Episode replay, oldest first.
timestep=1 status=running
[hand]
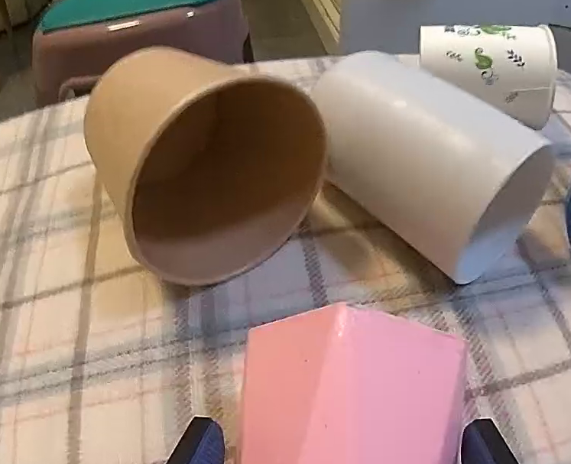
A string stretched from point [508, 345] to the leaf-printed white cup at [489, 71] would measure 6.4 inches.
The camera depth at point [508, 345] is 6.8 inches.
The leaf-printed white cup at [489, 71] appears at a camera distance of 9.6 inches.
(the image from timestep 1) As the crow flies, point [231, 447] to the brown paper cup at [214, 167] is 5.5 inches.
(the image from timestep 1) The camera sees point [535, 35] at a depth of 9.3 inches.
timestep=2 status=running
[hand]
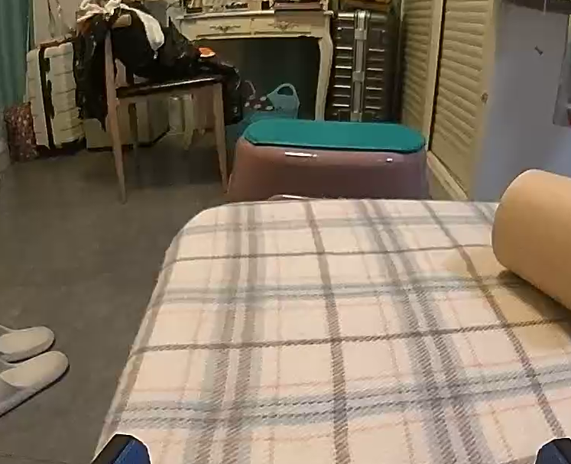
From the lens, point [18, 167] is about 94.7 inches away.
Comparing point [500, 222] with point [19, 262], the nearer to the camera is point [500, 222].
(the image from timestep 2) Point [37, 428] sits 30.8 inches from the camera.
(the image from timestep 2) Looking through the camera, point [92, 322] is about 43.3 inches away.
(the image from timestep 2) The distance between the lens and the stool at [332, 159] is 27.9 inches.
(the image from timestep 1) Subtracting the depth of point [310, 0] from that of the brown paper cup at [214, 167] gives -54.9 inches.
